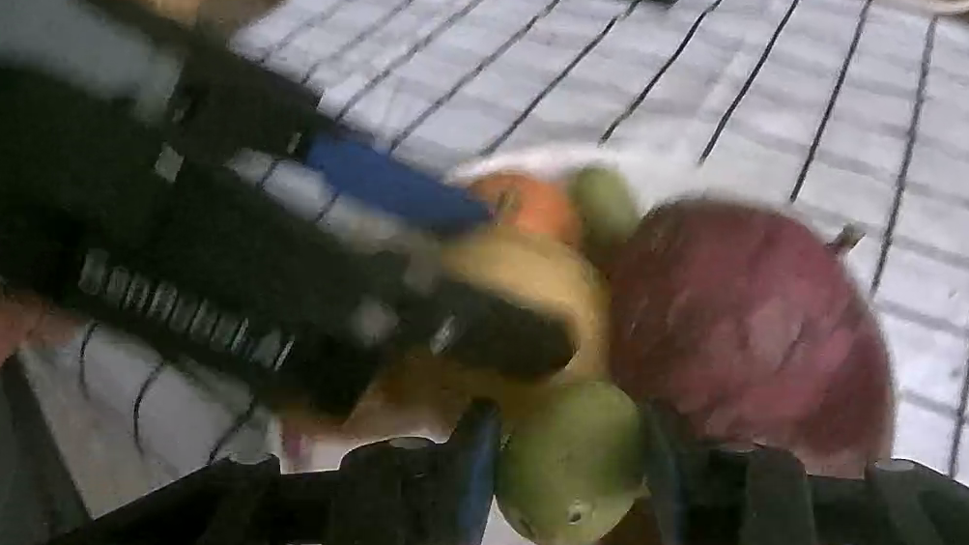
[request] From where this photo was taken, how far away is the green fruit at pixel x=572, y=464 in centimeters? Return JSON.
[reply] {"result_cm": 12.5}
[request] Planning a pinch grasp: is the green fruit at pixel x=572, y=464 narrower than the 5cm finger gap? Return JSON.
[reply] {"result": true}
